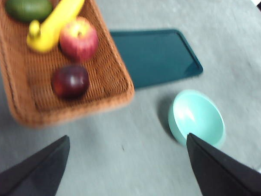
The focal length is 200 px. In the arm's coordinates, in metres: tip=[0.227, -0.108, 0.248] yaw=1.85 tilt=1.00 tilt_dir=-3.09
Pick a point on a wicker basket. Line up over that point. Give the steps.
Wicker basket: pixel (18, 88)
Spot straight below the gripper: (81, 192)
Error right in the picture ≈ -0.115 m
Error up in the picture ≈ 0.124 m
Picture right, in the arm's axes = (cos(yaw), sin(yaw)) = (cos(1.85), sin(1.85)) = (-0.276, 0.961)
Picture up, in the arm's axes = (-sin(yaw), cos(yaw)) = (-0.961, -0.276)
Move = error right * picture right + error up * picture up = -0.115 * (-0.276, 0.961) + 0.124 * (-0.961, -0.276) = (-0.087, -0.145) m
Goal = tip + move = (0.227, -0.108) + (-0.087, -0.145) = (0.140, -0.253) m
Distance to move = sqrt((-0.087)^2 + (-0.145)^2) = 0.169 m
Lined up already (within 0.02 m)? 0.169 >= 0.02, so no
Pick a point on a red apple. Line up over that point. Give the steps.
Red apple: pixel (79, 39)
Spot straight below the gripper: (81, 192)
Error right in the picture ≈ -0.045 m
Error up in the picture ≈ 0.231 m
Picture right, in the arm's axes = (cos(yaw), sin(yaw)) = (cos(1.85), sin(1.85)) = (-0.276, 0.961)
Picture up, in the arm's axes = (-sin(yaw), cos(yaw)) = (-0.961, -0.276)
Move = error right * picture right + error up * picture up = -0.045 * (-0.276, 0.961) + 0.231 * (-0.961, -0.276) = (-0.210, -0.107) m
Goal = tip + move = (0.227, -0.108) + (-0.210, -0.107) = (0.017, -0.215) m
Distance to move = sqrt((-0.210)^2 + (-0.107)^2) = 0.236 m
Lined up already (within 0.02 m)? 0.236 >= 0.02, so no
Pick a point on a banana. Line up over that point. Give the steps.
Banana: pixel (57, 21)
Spot straight below the gripper: (81, 192)
Error right in the picture ≈ -0.090 m
Error up in the picture ≈ 0.274 m
Picture right, in the arm's axes = (cos(yaw), sin(yaw)) = (cos(1.85), sin(1.85)) = (-0.276, 0.961)
Picture up, in the arm's axes = (-sin(yaw), cos(yaw)) = (-0.961, -0.276)
Move = error right * picture right + error up * picture up = -0.090 * (-0.276, 0.961) + 0.274 * (-0.961, -0.276) = (-0.238, -0.162) m
Goal = tip + move = (0.227, -0.108) + (-0.238, -0.162) = (-0.011, -0.270) m
Distance to move = sqrt((-0.238)^2 + (-0.162)^2) = 0.288 m
Lined up already (within 0.02 m)? 0.288 >= 0.02, so no
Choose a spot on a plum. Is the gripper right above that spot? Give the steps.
Plum: pixel (70, 81)
Spot straight below the gripper: (81, 192)
Error right in the picture ≈ -0.046 m
Error up in the picture ≈ 0.151 m
Picture right, in the arm's axes = (cos(yaw), sin(yaw)) = (cos(1.85), sin(1.85)) = (-0.276, 0.961)
Picture up, in the arm's axes = (-sin(yaw), cos(yaw)) = (-0.961, -0.276)
Move = error right * picture right + error up * picture up = -0.046 * (-0.276, 0.961) + 0.151 * (-0.961, -0.276) = (-0.132, -0.086) m
Goal = tip + move = (0.227, -0.108) + (-0.132, -0.086) = (0.095, -0.194) m
Distance to move = sqrt((-0.132)^2 + (-0.086)^2) = 0.158 m
Lined up (within 0.02 m)? 0.158 >= 0.02, so no
